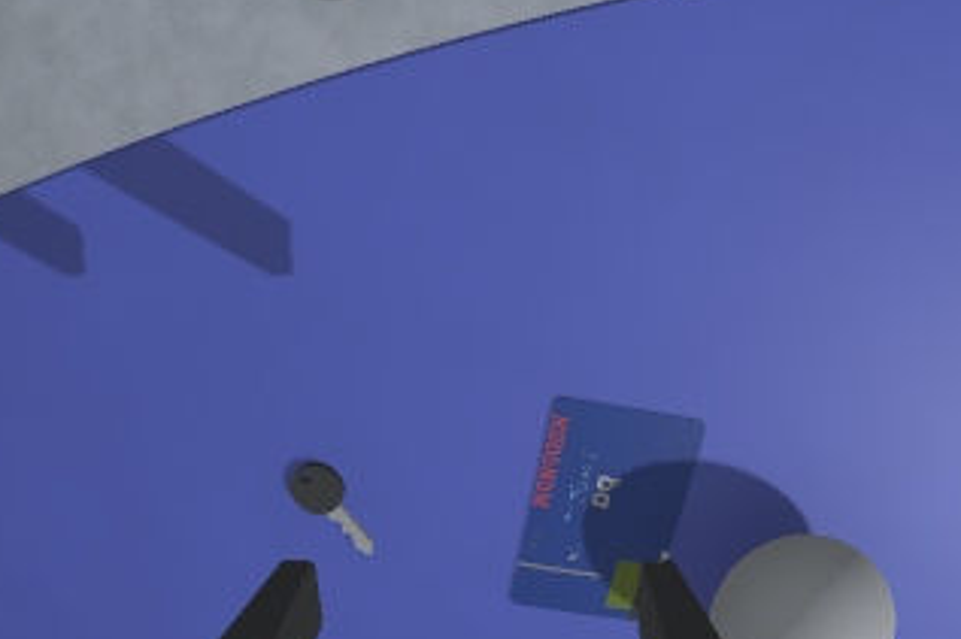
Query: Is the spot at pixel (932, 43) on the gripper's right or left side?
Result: right
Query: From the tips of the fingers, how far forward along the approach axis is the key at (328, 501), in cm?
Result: 10.6 centimetres
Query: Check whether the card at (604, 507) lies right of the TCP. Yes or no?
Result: yes
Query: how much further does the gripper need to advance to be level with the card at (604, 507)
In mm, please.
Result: 107 millimetres
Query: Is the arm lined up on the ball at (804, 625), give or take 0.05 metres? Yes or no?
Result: no
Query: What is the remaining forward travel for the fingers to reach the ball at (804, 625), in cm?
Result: 4.9 centimetres
